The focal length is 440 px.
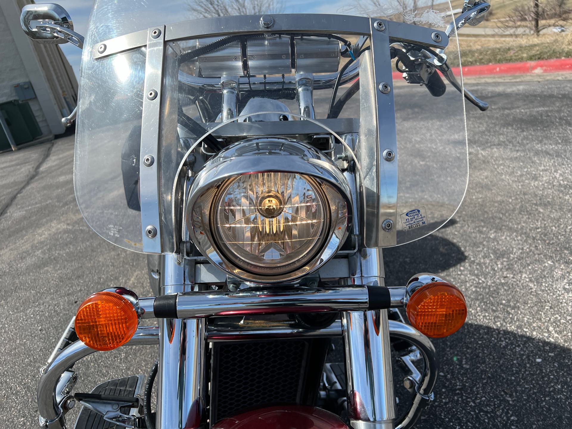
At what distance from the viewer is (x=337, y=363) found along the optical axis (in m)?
2.07

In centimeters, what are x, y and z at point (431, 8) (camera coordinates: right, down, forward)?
(49, -69, 147)

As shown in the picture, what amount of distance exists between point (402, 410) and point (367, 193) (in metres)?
1.39

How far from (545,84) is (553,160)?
387 centimetres

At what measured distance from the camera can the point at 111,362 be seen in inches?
105

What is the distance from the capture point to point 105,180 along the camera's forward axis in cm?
141

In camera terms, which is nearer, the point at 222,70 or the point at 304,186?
the point at 304,186

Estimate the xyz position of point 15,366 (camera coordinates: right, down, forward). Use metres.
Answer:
(-1.68, 0.95, 2.71)

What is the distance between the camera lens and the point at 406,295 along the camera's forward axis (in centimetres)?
115

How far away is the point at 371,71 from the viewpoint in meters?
1.27

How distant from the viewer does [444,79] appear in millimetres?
1476

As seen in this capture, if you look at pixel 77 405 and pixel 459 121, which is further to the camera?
pixel 77 405

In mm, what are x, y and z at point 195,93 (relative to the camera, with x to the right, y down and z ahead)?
(-291, -389, 1410)

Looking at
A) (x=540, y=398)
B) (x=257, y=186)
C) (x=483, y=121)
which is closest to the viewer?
(x=257, y=186)

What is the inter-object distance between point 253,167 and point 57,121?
11970 millimetres

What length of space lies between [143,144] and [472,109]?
6832 mm

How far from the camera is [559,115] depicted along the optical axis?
616 centimetres

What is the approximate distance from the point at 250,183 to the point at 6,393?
237cm

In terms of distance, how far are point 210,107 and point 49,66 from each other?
12.2 meters

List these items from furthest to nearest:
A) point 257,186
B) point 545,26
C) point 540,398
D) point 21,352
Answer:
1. point 545,26
2. point 21,352
3. point 540,398
4. point 257,186

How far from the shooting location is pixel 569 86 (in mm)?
7488

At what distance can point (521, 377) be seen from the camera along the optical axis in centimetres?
227
